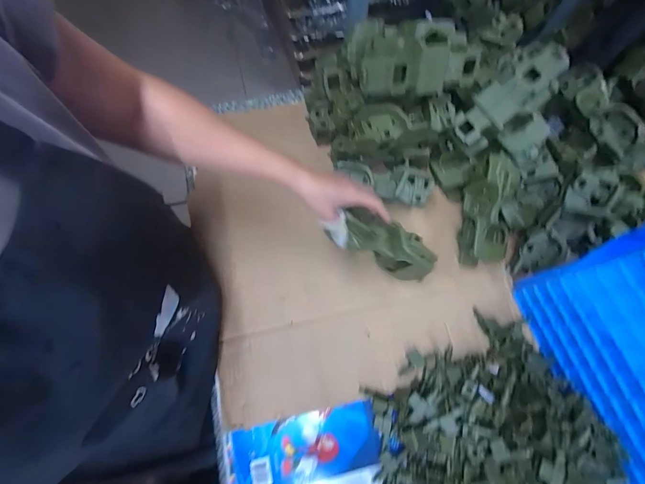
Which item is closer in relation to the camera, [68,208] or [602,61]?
[68,208]

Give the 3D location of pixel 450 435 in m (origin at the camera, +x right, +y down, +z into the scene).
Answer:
(0.169, 0.258, 0.408)

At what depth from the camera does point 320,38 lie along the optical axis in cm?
128.0

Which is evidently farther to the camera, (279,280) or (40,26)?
(279,280)

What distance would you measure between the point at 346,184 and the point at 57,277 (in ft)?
1.006

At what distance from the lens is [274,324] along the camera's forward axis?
527 millimetres

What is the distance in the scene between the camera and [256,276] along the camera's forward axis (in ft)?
1.791

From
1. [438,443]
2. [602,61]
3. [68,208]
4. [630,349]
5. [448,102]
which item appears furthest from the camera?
[602,61]

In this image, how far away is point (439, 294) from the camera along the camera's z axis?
0.526m

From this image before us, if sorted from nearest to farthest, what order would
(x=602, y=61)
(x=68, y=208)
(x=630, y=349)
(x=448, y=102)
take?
1. (x=68, y=208)
2. (x=630, y=349)
3. (x=448, y=102)
4. (x=602, y=61)

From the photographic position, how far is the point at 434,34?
471 millimetres

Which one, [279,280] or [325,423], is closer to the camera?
[325,423]

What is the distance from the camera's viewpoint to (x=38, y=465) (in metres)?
0.169

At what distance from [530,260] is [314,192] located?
1.222ft

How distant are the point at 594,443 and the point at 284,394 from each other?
0.413 metres

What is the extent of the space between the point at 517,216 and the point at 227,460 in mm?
594

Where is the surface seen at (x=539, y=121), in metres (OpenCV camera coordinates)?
(0.363, -0.201, 0.514)

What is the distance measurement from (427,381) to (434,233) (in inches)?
10.26

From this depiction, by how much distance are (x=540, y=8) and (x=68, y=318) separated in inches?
42.10

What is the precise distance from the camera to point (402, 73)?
1.417ft

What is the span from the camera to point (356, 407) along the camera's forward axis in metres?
0.474

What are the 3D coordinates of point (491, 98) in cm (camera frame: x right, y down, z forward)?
(27.6, -23.5, 50.3)

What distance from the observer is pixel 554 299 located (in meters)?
0.425
